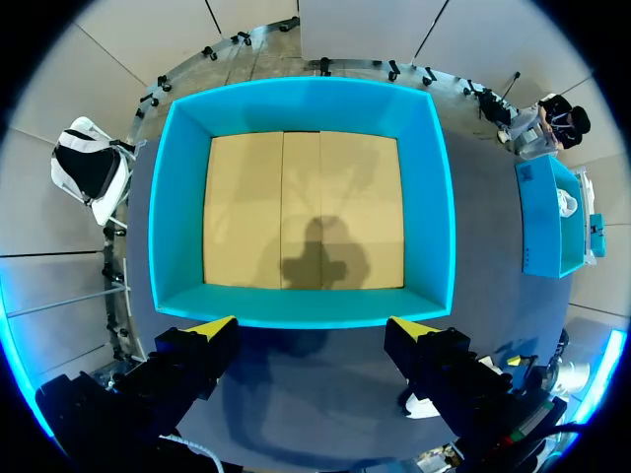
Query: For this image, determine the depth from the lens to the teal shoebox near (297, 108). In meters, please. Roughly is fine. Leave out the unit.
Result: 0.27
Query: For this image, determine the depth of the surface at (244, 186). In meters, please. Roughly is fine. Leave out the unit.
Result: 0.34
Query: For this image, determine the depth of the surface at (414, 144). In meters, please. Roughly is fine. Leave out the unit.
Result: 0.27
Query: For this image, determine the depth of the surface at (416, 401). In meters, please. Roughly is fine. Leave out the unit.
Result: 0.30
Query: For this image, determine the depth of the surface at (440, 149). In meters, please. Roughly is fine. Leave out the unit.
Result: 0.21
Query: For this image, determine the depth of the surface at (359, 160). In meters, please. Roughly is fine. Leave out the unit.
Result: 0.34
